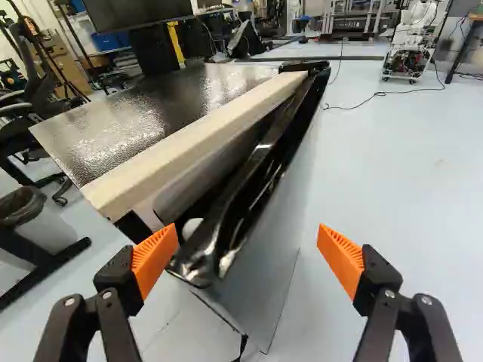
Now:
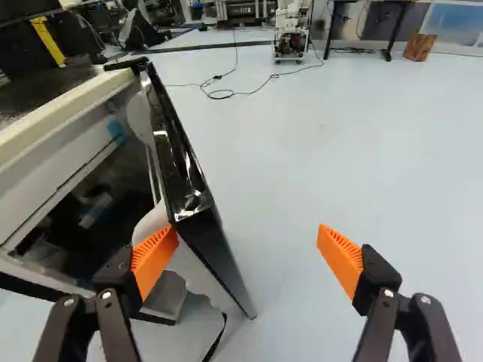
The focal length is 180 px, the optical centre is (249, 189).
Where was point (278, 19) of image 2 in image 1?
[397, 35]
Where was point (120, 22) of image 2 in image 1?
[232, 31]
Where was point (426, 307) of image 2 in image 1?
on the gripper
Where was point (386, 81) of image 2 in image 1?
out of view
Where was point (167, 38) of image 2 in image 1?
[268, 49]
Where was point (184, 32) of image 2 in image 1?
[285, 43]
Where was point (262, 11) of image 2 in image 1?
[372, 26]
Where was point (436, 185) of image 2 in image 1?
out of view
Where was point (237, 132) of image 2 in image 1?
[330, 148]
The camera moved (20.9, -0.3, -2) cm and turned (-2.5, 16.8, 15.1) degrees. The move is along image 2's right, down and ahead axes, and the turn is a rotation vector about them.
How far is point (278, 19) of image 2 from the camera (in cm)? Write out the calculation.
Same point in image 1: (397, 35)
Lens distortion: too large to triangulate
Estimated depth ~ 251.1 cm
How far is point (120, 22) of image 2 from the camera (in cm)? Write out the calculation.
Same point in image 1: (232, 31)
Lens distortion: too large to triangulate
Estimated depth ~ 411.5 cm
